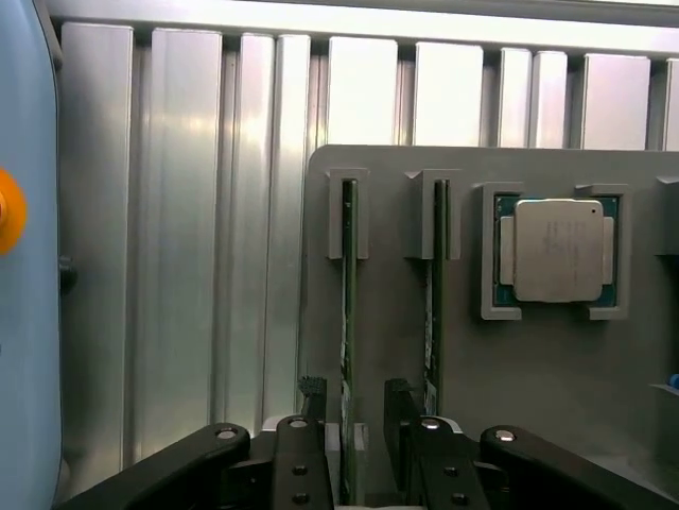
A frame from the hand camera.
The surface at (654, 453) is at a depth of 0.192 m.
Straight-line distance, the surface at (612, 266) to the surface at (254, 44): 0.186 m.
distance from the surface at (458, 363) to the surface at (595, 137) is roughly 0.124 m
